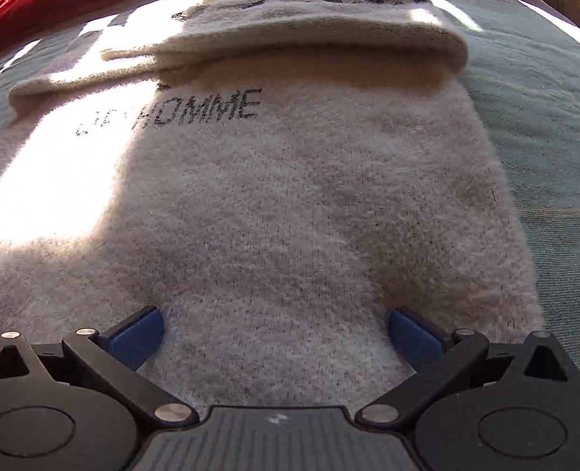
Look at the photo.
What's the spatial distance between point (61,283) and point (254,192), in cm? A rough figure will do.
approx. 12 cm

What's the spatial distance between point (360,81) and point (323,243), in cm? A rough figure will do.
approx. 14 cm

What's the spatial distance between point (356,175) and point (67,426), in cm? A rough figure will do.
approx. 16 cm

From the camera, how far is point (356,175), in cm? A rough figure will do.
approx. 18 cm

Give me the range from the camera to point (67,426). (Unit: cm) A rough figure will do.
approx. 5 cm

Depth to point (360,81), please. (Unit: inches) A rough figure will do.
approx. 9 in

